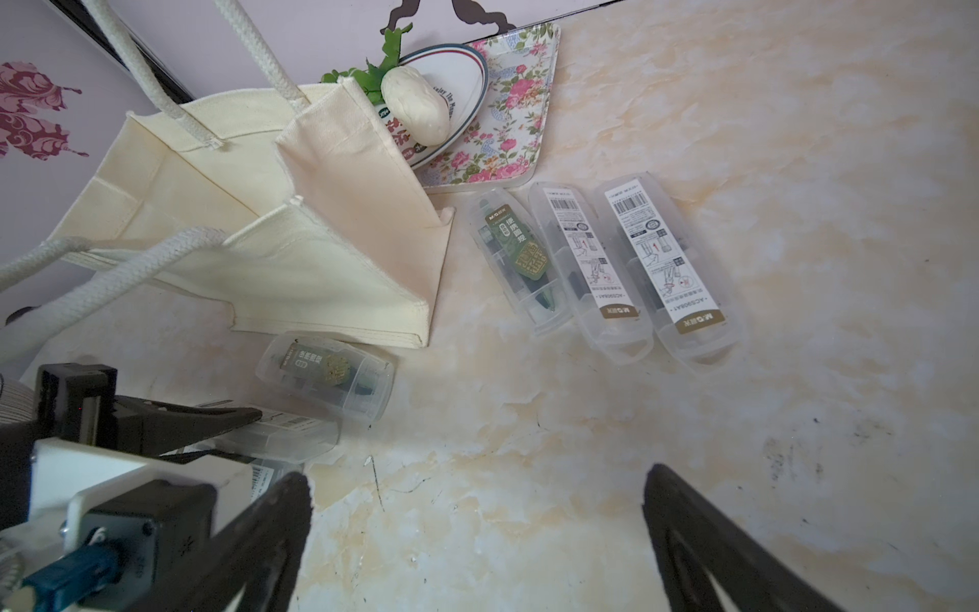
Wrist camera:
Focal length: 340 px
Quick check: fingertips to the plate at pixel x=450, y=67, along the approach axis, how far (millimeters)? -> 403 mm
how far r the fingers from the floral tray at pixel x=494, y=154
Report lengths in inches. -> 11.7 in
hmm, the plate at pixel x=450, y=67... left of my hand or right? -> left
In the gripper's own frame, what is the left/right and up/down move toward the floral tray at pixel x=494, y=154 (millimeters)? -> 14 mm right; 53 mm up
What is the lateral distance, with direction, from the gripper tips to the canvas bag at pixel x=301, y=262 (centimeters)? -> 11.4 cm left
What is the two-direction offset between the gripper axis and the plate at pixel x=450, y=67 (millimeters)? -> 35 mm left; 131 mm up
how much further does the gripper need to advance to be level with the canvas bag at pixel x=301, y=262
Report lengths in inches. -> 5.5 in
